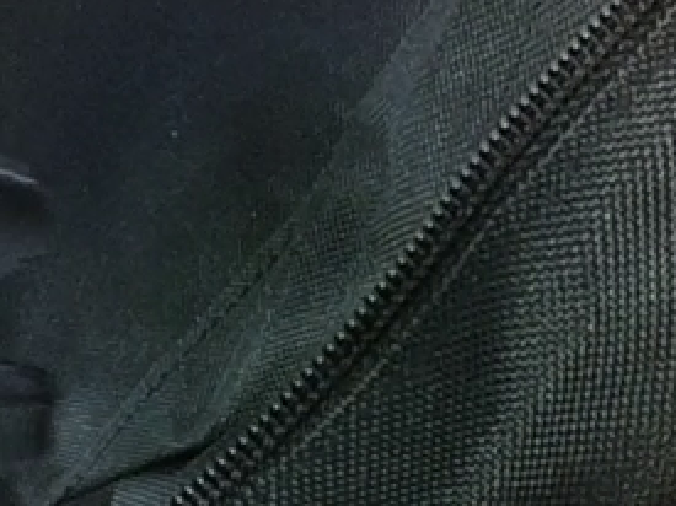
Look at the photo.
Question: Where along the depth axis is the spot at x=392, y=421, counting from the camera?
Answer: About 8.9 cm.

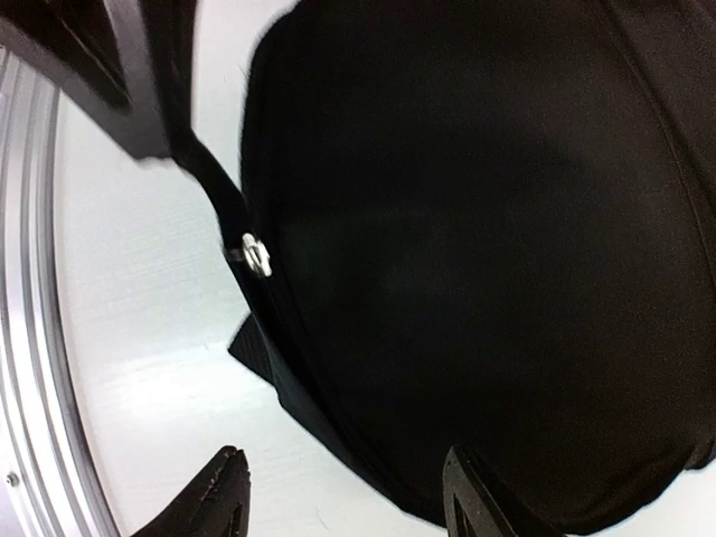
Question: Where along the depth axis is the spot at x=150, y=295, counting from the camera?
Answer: About 21.7 cm.

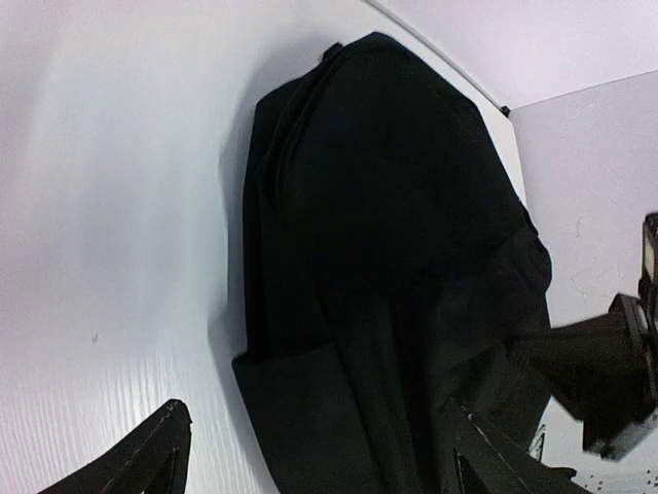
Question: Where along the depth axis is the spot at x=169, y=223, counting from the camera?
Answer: About 19.9 cm.

